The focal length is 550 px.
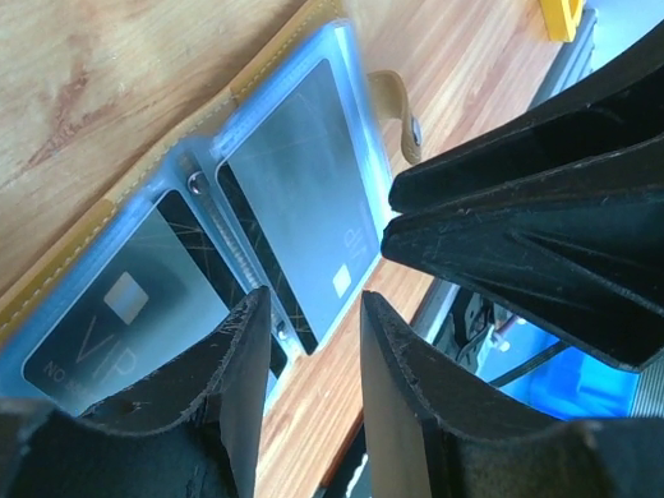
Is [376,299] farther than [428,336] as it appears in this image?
No

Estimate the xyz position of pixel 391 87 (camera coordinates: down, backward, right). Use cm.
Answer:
(-5.8, -19.7, 2.1)

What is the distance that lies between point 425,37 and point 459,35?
3.9 cm

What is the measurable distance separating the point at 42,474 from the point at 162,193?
0.339ft

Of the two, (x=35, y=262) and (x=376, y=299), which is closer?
(x=35, y=262)

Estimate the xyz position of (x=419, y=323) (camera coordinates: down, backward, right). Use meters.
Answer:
(0.044, -0.329, 0.051)

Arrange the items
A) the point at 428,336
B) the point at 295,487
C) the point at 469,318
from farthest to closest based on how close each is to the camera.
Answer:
1. the point at 469,318
2. the point at 428,336
3. the point at 295,487

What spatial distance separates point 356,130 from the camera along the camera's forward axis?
18.3 cm

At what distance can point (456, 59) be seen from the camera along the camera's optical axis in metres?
0.286

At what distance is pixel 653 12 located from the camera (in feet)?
1.835

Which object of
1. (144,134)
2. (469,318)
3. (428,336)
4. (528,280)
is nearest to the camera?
(144,134)

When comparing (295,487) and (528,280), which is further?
(295,487)

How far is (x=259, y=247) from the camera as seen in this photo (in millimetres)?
159

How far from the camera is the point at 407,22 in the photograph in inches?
9.18

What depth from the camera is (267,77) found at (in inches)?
5.85

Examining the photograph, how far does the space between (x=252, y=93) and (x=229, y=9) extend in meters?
0.024

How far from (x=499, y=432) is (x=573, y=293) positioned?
10.3cm

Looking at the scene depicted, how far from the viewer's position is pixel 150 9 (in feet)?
0.411

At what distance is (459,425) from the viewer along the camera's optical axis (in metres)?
0.068

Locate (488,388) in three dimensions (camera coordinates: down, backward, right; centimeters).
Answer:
(2.2, -8.7, 2.4)

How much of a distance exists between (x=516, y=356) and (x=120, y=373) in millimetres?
517

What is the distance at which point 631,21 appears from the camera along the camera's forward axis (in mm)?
577

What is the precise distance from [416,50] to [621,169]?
0.141 metres
